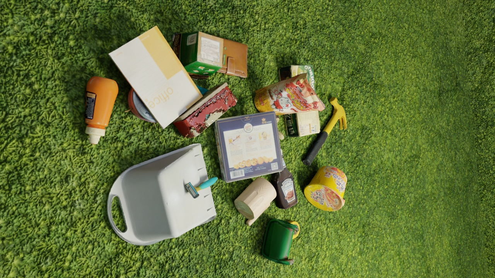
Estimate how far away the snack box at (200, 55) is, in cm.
93.6
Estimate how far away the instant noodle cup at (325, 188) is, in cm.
125.1
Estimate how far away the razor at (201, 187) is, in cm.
94.0
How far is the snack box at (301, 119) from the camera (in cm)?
121.6
